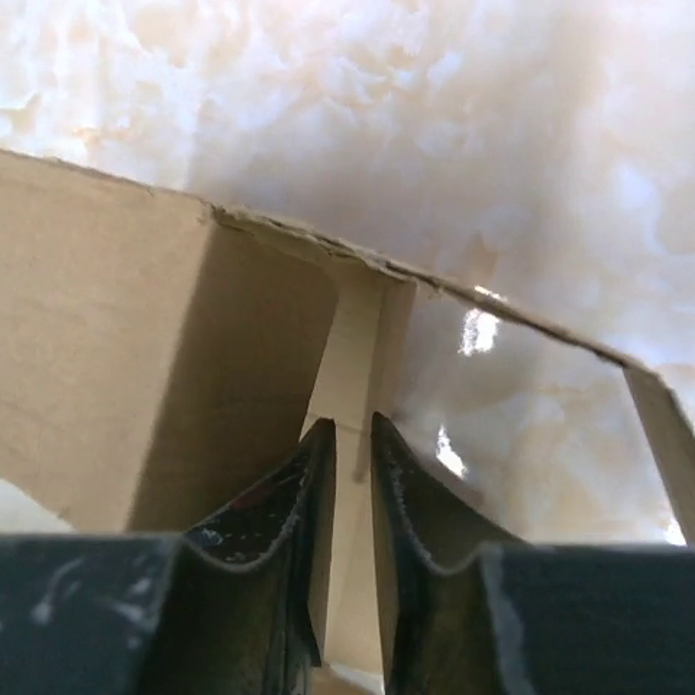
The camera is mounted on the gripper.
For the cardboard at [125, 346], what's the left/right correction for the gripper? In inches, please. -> left by 1.4
